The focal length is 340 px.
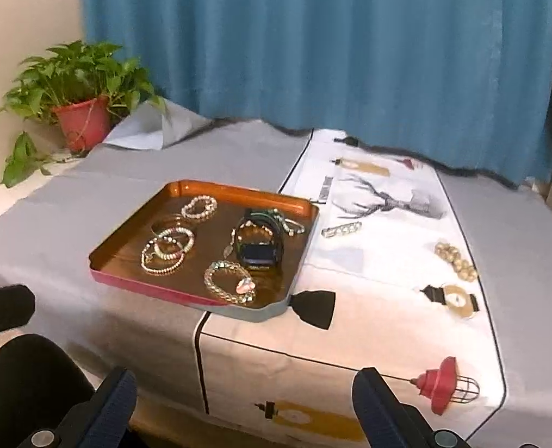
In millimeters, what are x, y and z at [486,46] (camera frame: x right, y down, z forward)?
(466, -410, 553)

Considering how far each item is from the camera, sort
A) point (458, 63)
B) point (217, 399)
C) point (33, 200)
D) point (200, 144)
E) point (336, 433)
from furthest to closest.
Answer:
point (200, 144) → point (458, 63) → point (33, 200) → point (217, 399) → point (336, 433)

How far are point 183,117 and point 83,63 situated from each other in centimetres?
29.3

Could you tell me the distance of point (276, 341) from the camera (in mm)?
299

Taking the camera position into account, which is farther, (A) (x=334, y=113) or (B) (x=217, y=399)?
(A) (x=334, y=113)

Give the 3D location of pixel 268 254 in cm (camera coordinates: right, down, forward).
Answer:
(-0.9, 3.6, 38.8)

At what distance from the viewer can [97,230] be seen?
0.448 meters

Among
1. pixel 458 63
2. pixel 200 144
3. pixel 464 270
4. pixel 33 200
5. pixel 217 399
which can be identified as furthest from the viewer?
pixel 200 144

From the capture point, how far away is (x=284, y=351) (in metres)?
0.291

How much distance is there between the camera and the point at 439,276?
0.399m

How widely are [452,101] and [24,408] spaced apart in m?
0.897

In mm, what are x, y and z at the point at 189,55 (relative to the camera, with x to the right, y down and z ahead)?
(-218, -466, 808)

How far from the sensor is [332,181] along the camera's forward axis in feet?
2.053

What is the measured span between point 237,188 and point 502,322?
43.4 centimetres

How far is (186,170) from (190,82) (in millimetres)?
359

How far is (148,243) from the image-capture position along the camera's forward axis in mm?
403

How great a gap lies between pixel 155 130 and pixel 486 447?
912mm

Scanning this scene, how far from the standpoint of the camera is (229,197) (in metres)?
0.539

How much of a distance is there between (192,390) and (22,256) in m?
0.320

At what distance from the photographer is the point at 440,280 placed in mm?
392

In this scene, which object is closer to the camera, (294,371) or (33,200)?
(294,371)

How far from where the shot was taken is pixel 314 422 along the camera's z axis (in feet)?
1.041

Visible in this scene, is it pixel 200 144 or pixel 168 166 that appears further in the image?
pixel 200 144
